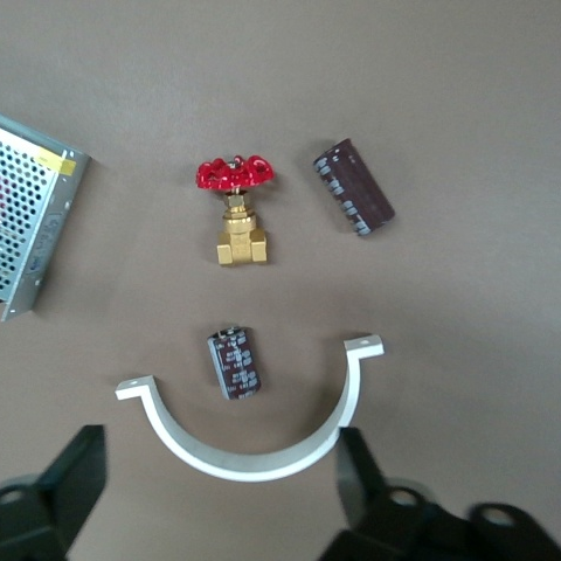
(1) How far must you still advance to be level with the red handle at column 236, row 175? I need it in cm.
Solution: Around 13.2 centimetres forward.
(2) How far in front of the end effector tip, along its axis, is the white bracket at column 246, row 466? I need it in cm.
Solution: Roughly 17.9 centimetres.
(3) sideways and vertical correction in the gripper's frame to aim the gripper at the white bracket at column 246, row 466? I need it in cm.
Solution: It's 0.8 centimetres right and 9.5 centimetres down in the gripper's frame.
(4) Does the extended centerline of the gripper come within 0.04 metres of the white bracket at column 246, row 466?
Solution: No.
